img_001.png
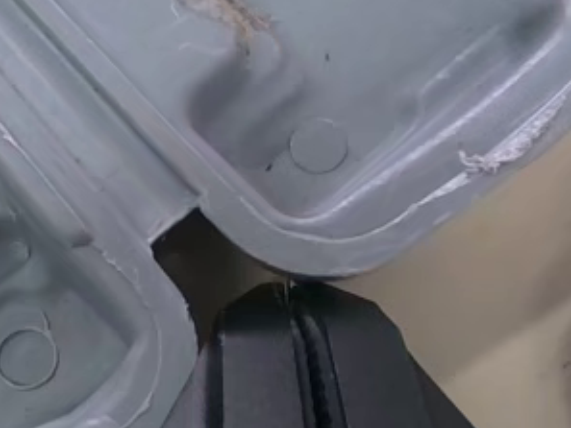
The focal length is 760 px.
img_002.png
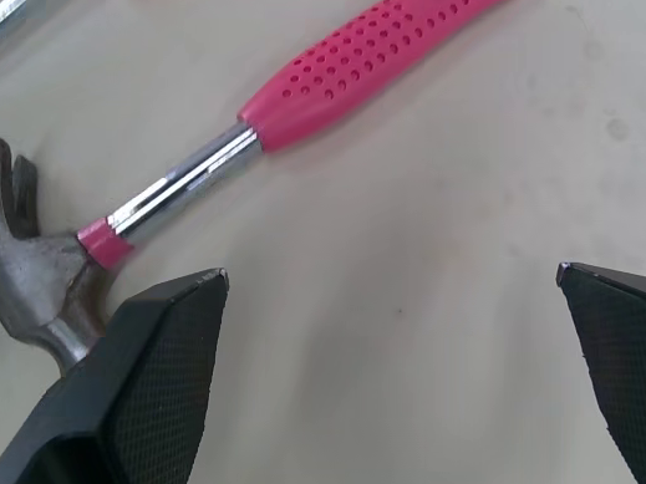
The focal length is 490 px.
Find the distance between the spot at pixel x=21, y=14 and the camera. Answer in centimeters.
Looking through the camera, the spot at pixel x=21, y=14 is about 15.3 centimeters away.

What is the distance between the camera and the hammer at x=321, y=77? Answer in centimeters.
The depth of the hammer at x=321, y=77 is 13.7 centimeters.

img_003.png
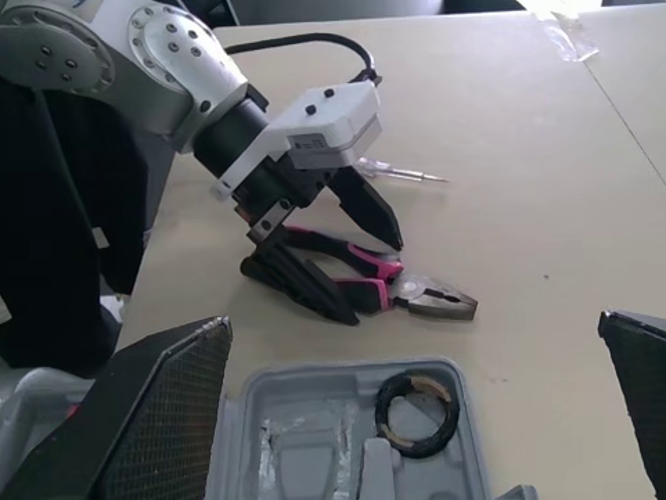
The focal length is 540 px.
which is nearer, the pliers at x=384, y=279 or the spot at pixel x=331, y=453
Between the spot at pixel x=331, y=453 and the pliers at x=384, y=279, the nearer to the camera turns out to be the spot at pixel x=331, y=453.

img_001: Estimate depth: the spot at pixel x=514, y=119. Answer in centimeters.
The spot at pixel x=514, y=119 appears at a camera distance of 9.7 centimeters.

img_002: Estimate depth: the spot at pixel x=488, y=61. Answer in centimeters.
The spot at pixel x=488, y=61 has a depth from the camera of 15.0 centimeters.

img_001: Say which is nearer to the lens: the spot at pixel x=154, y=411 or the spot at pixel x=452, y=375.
Out of the spot at pixel x=154, y=411 and the spot at pixel x=452, y=375, closest to the camera is the spot at pixel x=154, y=411.

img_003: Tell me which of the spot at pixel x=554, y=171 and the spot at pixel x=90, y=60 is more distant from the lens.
Of the spot at pixel x=554, y=171 and the spot at pixel x=90, y=60, the one with the larger depth is the spot at pixel x=554, y=171.

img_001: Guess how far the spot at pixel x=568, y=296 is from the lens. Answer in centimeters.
From the lens, the spot at pixel x=568, y=296 is about 11.6 centimeters away.

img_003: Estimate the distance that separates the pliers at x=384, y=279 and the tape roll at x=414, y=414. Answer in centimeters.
The real-world distance between the pliers at x=384, y=279 and the tape roll at x=414, y=414 is approximately 9.3 centimeters.

